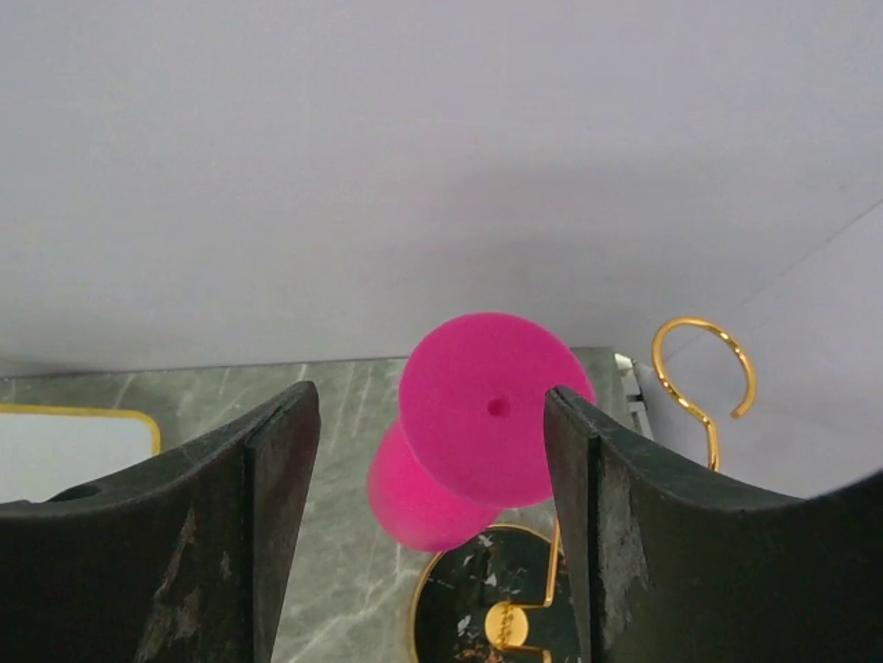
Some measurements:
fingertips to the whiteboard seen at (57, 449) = 37.3 cm.
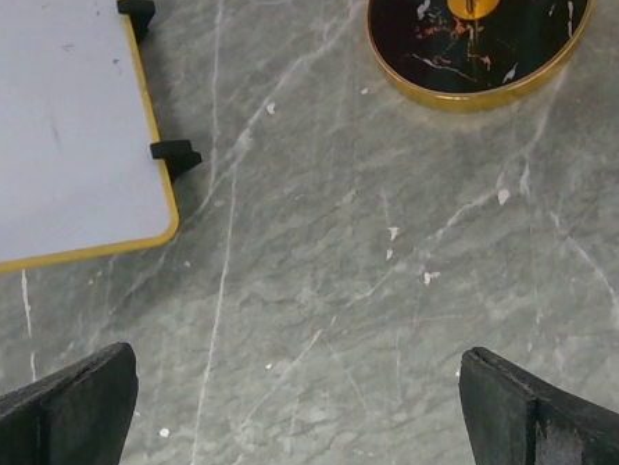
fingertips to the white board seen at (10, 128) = 37.1 cm.
